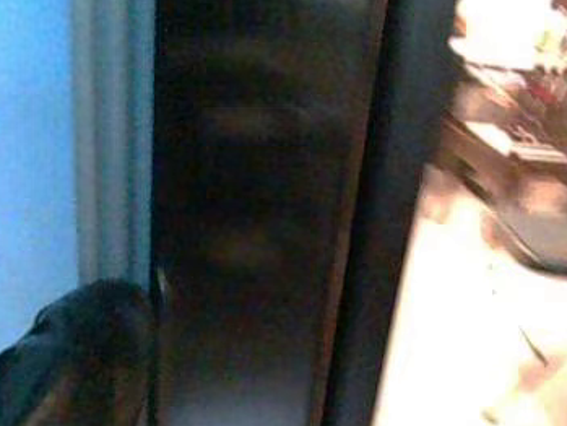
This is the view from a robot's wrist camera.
- how far away is pixel 168,41 from the camera in this shot
A: 0.09 m B: 0.06 m
- A
- the depth at pixel 356,386?
A: 0.06 m B: 0.11 m
- B
- Tell me the distance between the camera and pixel 268,182.
A: 0.10 m B: 0.40 m C: 0.20 m D: 0.05 m
- A
- What depth does the camera see pixel 376,186 at?
A: 0.02 m B: 0.03 m C: 0.10 m D: 0.05 m
- C
- how far is it pixel 356,386 to pixel 205,299
A: 0.03 m B: 0.02 m
- A
- Compute the depth of pixel 205,299 in camera coordinates.
A: 1.04 m B: 0.48 m C: 0.22 m D: 0.10 m
- D
- How far away from the viewer does pixel 127,223 sit?
A: 0.34 m B: 0.64 m C: 0.18 m D: 0.10 m
- D
- Pixel 285,368 — depth?
A: 0.11 m B: 0.21 m
- A
